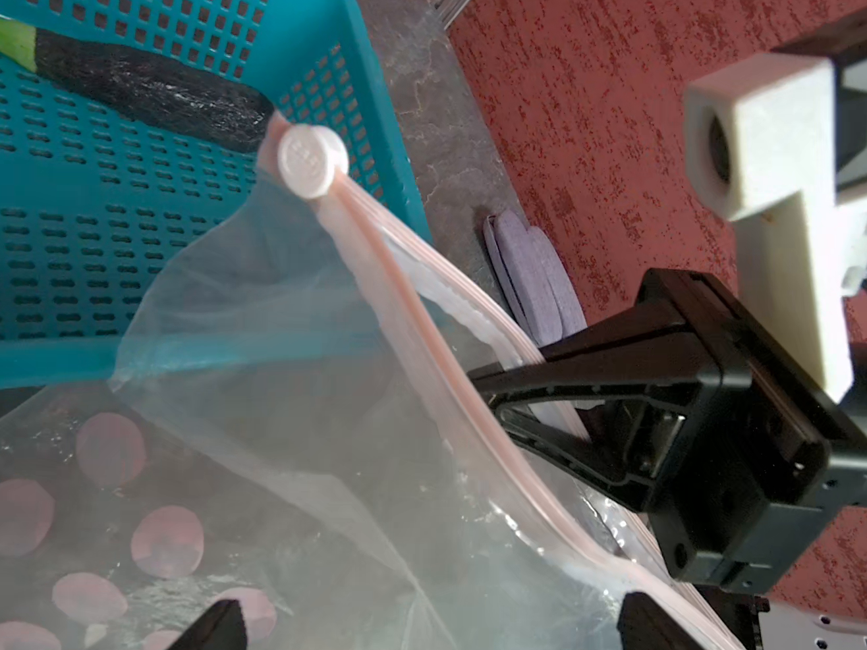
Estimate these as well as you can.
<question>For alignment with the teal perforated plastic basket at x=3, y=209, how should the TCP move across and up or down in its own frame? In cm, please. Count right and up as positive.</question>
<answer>-21.7, 5.3</answer>
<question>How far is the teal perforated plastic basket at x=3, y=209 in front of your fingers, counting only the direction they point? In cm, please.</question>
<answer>17.2</answer>
